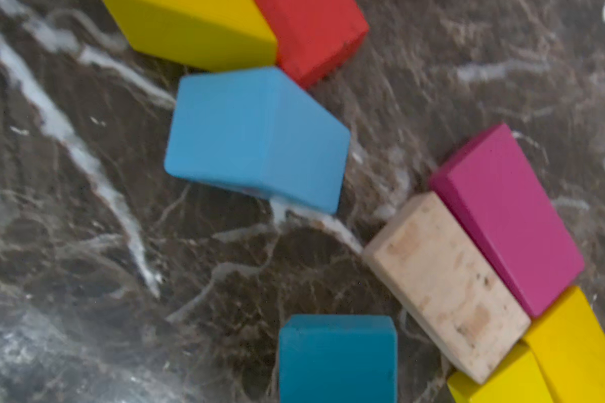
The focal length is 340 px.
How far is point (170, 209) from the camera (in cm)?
10.6
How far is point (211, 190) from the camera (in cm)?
10.8
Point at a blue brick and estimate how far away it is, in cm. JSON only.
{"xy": [256, 142], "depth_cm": 8.5}
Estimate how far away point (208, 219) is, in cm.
10.9
